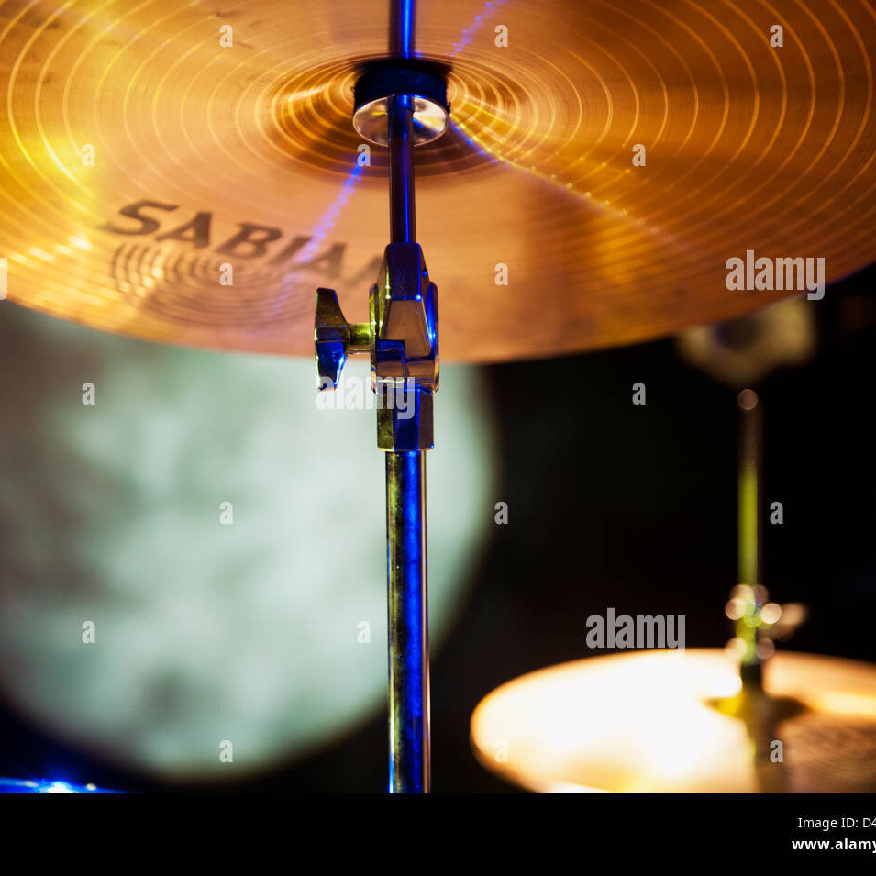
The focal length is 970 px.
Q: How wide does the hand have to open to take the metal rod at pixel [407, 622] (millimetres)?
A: 19 millimeters
